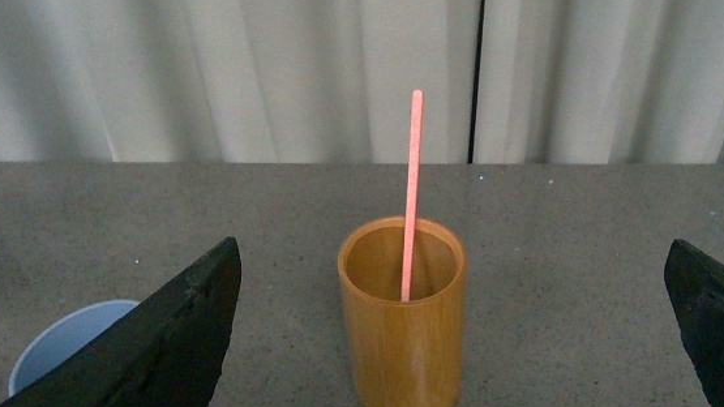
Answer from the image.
Which vertical adjustment, up or down in the camera picture, aims the jaws straight at the cup at <406, 345>?
Answer: down
How far left/right must the TCP travel to sit in line with the cup at <406, 345>?
Answer: 0.5cm left
